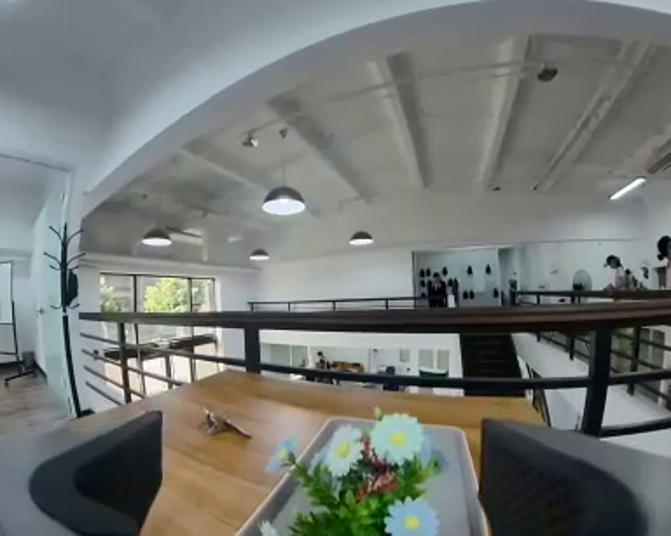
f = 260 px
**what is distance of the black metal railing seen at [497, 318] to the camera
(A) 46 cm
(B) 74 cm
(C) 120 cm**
(B)

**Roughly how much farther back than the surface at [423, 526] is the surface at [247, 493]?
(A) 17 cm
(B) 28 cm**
(A)

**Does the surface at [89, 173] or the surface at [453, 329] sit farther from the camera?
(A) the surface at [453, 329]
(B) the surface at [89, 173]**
(B)

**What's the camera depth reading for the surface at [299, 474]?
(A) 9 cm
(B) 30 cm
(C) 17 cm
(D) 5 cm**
(C)

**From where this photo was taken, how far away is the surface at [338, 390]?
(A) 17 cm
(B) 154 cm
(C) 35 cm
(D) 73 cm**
(D)

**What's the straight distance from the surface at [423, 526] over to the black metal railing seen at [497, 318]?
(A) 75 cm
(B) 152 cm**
(A)

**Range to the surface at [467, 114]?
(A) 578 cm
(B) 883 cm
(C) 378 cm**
(C)

